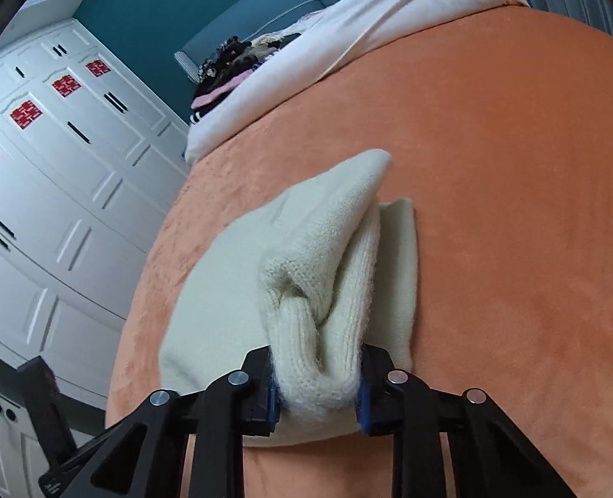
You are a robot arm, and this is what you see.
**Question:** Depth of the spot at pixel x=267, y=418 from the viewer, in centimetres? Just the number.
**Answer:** 6.6

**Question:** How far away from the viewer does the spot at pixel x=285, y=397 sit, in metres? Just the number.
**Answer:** 0.081

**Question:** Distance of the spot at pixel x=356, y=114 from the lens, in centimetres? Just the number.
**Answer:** 43.1

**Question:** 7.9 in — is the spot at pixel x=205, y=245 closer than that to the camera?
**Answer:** no

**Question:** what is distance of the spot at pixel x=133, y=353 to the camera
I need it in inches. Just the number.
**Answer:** 16.5

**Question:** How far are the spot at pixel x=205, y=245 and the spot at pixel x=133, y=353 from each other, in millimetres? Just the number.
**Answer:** 274

